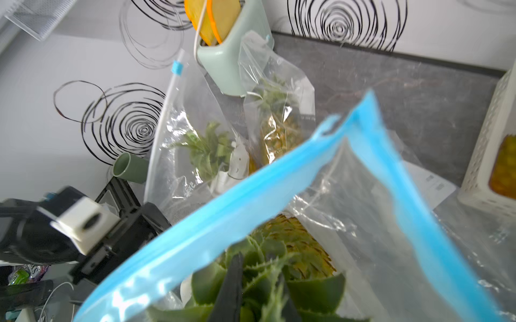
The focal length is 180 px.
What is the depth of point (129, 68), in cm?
57.7
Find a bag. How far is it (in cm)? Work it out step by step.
Location: (280, 98)
Edge pixels: (244, 99), (313, 91)
Apparent size = √((313 − 244)² + (99 − 91)²) = 69 px
True size ≈ 14.3 cm
Depth = focal length × true size ÷ apparent size = 180 × 14.3 ÷ 69 = 37.3 cm
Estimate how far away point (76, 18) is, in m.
0.453
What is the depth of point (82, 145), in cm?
58.2
